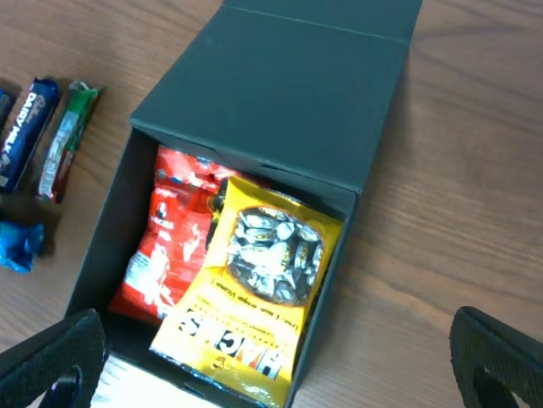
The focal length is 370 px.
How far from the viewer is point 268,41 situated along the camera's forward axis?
359 mm

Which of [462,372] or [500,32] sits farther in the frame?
[500,32]

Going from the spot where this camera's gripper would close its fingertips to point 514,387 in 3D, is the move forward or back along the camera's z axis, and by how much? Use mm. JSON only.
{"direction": "back", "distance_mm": 25}

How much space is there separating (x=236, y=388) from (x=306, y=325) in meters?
0.071

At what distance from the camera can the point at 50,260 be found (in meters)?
0.396

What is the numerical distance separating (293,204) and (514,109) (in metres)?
0.217

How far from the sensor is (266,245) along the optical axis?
30.0 cm

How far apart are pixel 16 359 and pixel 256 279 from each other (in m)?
0.232

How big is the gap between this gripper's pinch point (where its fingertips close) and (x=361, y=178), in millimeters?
191

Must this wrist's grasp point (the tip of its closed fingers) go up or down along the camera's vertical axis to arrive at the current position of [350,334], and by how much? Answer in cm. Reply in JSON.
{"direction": "down", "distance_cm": 8.3}

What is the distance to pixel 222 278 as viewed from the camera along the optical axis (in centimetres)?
29.4

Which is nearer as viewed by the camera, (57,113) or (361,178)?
(361,178)

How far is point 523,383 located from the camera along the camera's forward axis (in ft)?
0.220

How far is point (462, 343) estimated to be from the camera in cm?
8.9

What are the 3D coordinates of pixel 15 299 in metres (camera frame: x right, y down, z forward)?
(-0.280, 0.105, 0.398)

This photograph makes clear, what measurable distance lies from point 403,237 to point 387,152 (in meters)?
0.080

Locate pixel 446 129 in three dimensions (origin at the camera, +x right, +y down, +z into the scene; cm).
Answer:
(16.1, -6.8, 33.6)

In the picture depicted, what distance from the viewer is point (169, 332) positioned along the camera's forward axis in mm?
294

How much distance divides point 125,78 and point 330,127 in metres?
0.250

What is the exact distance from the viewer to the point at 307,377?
1.091 feet

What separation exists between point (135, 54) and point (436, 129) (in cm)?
32.7

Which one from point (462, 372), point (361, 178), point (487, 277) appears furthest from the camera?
point (487, 277)

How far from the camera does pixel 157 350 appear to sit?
0.295 m

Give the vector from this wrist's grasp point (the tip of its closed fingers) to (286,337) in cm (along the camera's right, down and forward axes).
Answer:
(1.2, 6.9, 19.2)

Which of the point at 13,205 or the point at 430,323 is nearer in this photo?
the point at 430,323

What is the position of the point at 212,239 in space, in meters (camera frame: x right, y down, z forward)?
(-0.049, 0.029, 0.303)

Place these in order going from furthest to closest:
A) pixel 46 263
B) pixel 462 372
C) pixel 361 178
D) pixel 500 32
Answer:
pixel 46 263, pixel 500 32, pixel 361 178, pixel 462 372
